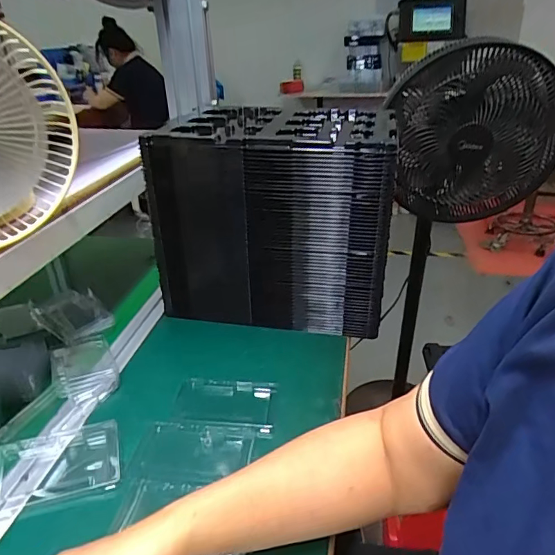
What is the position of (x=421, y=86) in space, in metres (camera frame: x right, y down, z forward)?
(0.251, -0.335, 0.795)

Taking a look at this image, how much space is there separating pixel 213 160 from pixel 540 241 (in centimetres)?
231.4

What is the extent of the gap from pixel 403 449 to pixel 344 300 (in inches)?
11.41

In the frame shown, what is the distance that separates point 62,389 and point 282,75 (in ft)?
8.467

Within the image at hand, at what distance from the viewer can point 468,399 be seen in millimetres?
310

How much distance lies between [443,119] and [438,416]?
2.149ft

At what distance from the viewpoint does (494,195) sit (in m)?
0.910

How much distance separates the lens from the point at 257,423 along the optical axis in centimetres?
52.2

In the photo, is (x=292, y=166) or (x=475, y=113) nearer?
(x=292, y=166)

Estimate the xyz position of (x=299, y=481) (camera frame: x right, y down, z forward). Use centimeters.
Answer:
(1.8, 16.5, 36.8)

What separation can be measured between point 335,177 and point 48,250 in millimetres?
357

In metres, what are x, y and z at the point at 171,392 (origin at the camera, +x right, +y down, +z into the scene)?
(-0.135, 0.146, 0.579)

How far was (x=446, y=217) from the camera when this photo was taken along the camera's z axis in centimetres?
95.1

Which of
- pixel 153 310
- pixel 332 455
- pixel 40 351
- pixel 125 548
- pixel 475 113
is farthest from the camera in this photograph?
pixel 475 113

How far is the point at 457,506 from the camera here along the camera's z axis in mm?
285

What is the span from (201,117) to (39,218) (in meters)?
0.326

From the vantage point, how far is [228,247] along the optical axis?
760 mm

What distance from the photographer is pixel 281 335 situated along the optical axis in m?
0.682

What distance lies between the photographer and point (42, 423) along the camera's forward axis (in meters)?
0.543

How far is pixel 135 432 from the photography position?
0.514 metres

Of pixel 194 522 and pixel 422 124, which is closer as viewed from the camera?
pixel 194 522

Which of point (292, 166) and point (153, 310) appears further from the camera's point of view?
point (153, 310)

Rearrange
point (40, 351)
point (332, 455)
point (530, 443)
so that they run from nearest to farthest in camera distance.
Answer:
point (530, 443) → point (332, 455) → point (40, 351)
